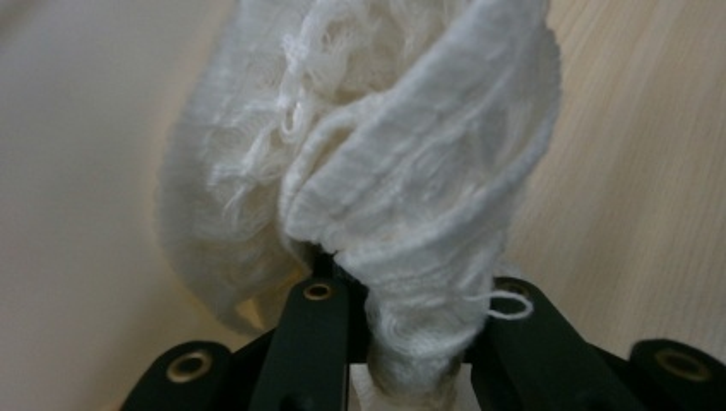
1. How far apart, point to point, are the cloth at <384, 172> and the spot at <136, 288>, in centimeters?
19.0 cm
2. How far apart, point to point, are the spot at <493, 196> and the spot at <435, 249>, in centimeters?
1.3 cm
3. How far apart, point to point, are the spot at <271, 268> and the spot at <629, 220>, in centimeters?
14.2 cm
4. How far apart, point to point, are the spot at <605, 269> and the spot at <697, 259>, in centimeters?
3.0 cm
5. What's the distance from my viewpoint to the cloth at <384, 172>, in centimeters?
6.1 cm
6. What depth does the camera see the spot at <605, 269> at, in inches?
5.6 in
